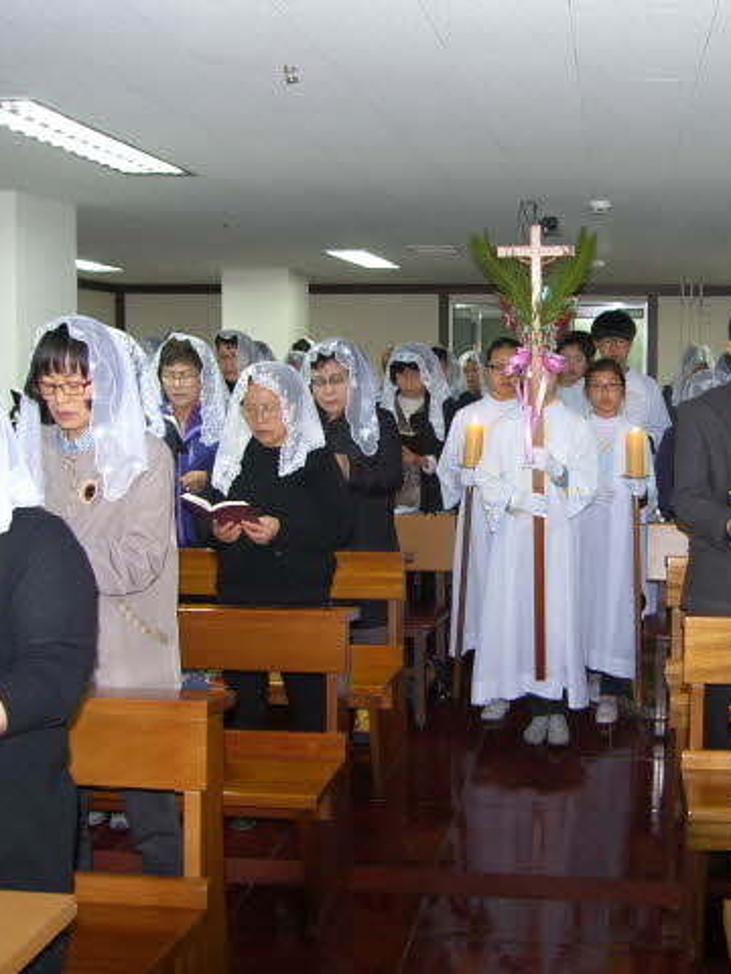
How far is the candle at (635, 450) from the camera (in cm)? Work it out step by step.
Edges: (635, 428), (636, 479)
Physical span ≈ 21.5 cm
Span in pixels = √((636 − 635)² + (479 − 428)²) = 51 px
Focal length ≈ 1050 px
Distance from the camera = focal length × physical span ÷ span in pixels = 1050 × 21.5 ÷ 51 = 442.6 cm
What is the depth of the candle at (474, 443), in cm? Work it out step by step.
Edges: (476, 423), (470, 469)
Physical span ≈ 18.3 cm
Span in pixels = √((476 − 470)² + (469 − 423)²) = 46 px
Distance from the camera = focal length × physical span ÷ span in pixels = 1050 × 18.3 ÷ 46 = 417.7 cm
